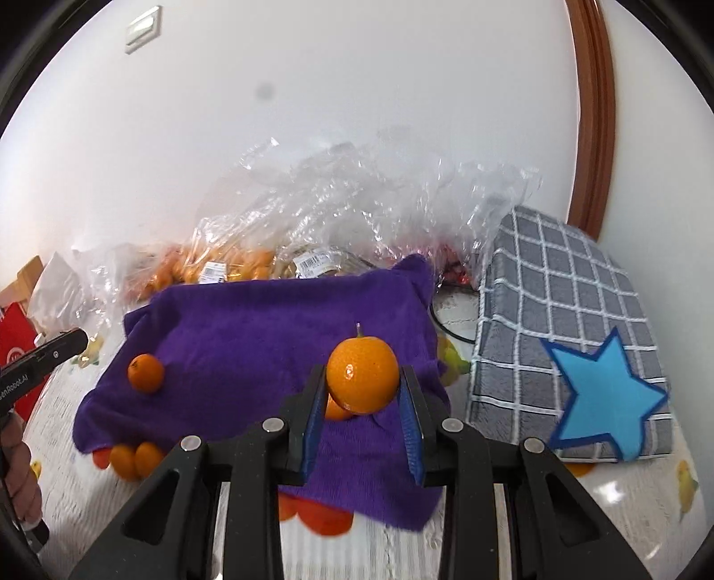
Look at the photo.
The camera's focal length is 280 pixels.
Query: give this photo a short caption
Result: gripper lifting an orange fruit above a cloth-covered table
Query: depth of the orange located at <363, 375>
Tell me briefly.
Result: 0.100m.
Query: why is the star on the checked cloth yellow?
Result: it's not yellow, it's blue
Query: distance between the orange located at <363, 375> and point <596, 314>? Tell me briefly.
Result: Looks like 0.288m.
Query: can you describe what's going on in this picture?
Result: a gripper is holding up a small orange fruit over a table with a purple cloth spread on it. more orange fruits sit on and around the cloth, with clear plastic bags of produce behind it against a white wall. on the right there's a grey checked cloth with a blue star shape on it, and part of a hand and another black device show at the left edge.
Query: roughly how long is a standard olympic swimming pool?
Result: 50 metres
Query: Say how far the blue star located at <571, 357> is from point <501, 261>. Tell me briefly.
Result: Somewhere around 0.125m.
